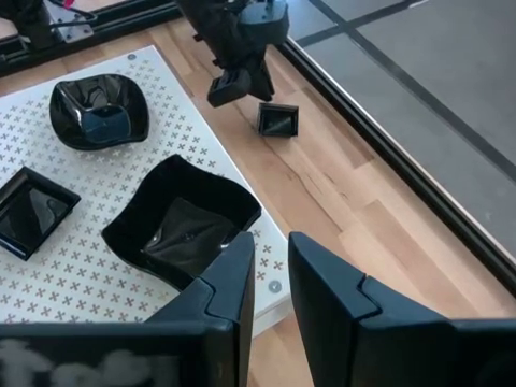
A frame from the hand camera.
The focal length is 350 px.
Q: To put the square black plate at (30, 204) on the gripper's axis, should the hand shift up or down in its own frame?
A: Move the gripper down.
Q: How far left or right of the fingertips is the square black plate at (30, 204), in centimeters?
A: Roughly 18.9 centimeters to the left.
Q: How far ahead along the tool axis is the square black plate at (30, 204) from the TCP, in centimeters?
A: Something like 16.9 centimeters.
